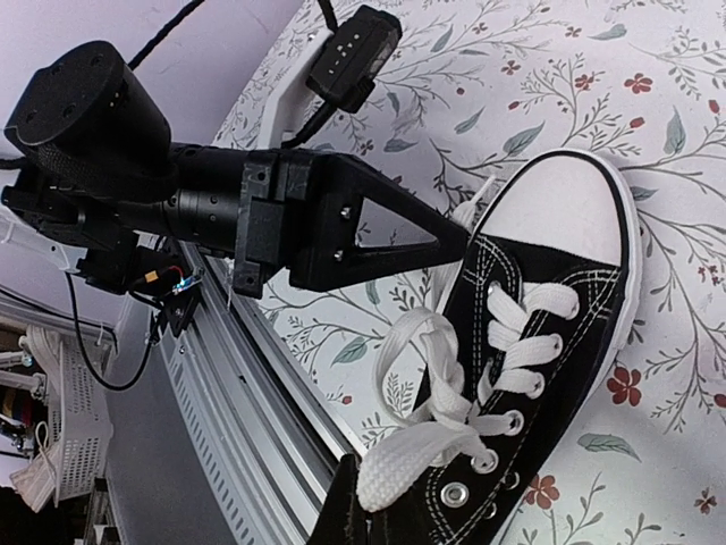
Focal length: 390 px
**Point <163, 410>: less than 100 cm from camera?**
yes

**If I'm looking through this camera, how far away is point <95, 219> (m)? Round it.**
0.20 m

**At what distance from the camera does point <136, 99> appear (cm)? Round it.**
14 cm

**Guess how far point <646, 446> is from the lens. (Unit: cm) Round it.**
13 cm

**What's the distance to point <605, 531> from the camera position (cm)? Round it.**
12 cm

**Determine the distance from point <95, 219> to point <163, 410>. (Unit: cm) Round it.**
32 cm

